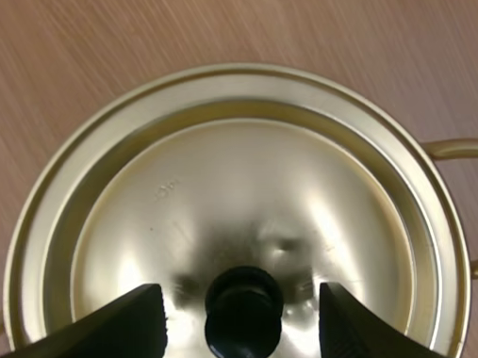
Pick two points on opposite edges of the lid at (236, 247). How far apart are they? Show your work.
True size ≈ 16.6 cm
Edge pixels: (11, 247), (464, 247)
Size in the image = 464 - 11 = 453 px
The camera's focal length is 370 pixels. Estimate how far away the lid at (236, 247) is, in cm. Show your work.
Distance = focal length × true size / size in the image = 370 × 16.6 / 453 = 13.6 cm
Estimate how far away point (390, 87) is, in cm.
20.8
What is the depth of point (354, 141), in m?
0.14
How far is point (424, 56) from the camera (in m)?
0.21
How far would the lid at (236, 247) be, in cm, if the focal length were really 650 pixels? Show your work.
Distance = focal length × true size / size in the image = 650 × 16.6 / 453 = 23.8 cm
